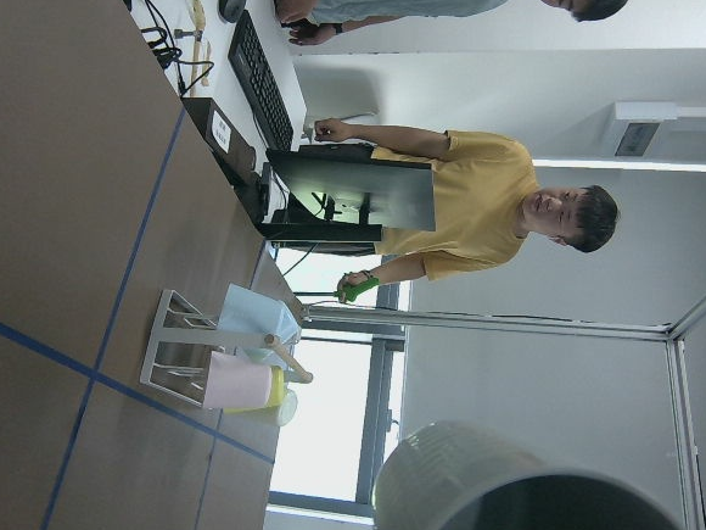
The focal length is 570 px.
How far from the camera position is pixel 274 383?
79.3cm

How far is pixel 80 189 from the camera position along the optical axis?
1.974ft

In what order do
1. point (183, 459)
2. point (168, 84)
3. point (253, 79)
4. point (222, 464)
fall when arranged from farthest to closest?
point (253, 79), point (222, 464), point (183, 459), point (168, 84)

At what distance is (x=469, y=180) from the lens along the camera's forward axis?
1746mm

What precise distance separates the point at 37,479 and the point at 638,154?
271.6 centimetres

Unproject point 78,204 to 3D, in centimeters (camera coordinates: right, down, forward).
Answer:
(-29.3, -6.5, 59.9)

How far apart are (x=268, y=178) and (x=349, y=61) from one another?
50.88 inches

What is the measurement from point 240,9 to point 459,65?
4.528 ft

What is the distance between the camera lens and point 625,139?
252.8cm

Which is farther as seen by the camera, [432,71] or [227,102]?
[432,71]

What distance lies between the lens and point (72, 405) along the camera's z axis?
23.91 inches

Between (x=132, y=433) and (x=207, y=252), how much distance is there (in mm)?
311

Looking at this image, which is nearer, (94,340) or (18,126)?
(18,126)

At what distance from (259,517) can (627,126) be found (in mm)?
2160

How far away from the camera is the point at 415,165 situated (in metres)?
1.035

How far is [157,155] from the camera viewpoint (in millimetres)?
752

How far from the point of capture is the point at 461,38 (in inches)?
90.48

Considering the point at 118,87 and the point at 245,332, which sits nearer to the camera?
the point at 118,87

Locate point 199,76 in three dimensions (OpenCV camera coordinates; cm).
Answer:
(-29.6, -36.2, 108.0)

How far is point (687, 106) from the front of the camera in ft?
7.924

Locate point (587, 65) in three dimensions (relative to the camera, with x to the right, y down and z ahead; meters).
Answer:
(0.936, -0.798, 2.277)

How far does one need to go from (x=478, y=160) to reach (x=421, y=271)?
1.406 feet

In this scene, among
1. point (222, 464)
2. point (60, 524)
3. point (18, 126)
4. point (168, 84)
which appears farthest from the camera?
point (222, 464)
